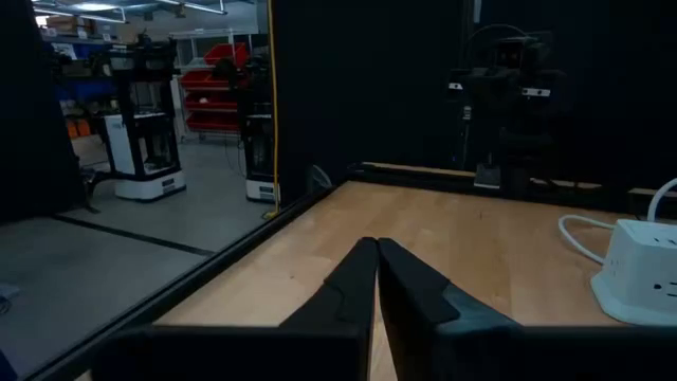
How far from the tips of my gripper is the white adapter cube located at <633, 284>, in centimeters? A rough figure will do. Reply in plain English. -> The white adapter cube located at <633, 284> is located 38 centimeters from the end effector's fingertips.
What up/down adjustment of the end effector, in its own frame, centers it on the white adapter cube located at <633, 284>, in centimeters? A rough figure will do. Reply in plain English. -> The TCP, moving up or down in gripper coordinates to center on the white adapter cube located at <633, 284>, needs to go 15 centimeters down.
